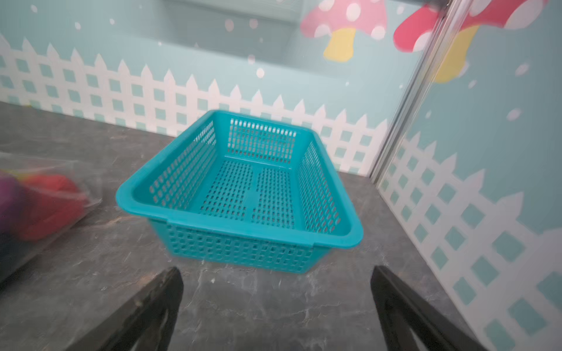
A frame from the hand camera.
How wide does the empty turquoise lattice basket seen at (x=237, y=226) measure? Use a full sentence.
The breadth of the empty turquoise lattice basket seen at (x=237, y=226) is about 10.3 in.
